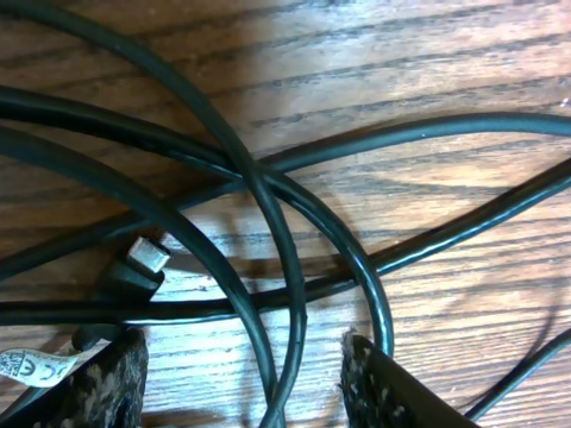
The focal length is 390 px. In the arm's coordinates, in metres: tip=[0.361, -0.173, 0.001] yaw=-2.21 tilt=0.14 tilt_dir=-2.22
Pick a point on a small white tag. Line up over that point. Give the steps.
Small white tag: at (38, 369)
Going straight down, the gripper lands at: (245, 350)
Offset right in the picture ~ -0.050 m
Offset up in the picture ~ -0.002 m
Picture right, in the arm's axes = (cos(yaw), sin(yaw)) = (cos(-2.21), sin(-2.21)) = (-0.597, -0.803)
Picture up, in the arm's axes = (-sin(yaw), cos(yaw)) = (0.803, -0.597)
Move = offset right * picture right + offset up * picture up = -0.050 * (-0.597, -0.803) + (-0.002) * (0.803, -0.597) = (0.028, 0.041) m
Target = tip + move = (0.361, -0.173) + (0.028, 0.041) = (0.389, -0.132) m
Length of the move = sqrt(0.028**2 + 0.041**2) = 0.050 m
Lined up already (within 0.02 m)? 0.050 >= 0.02, so no
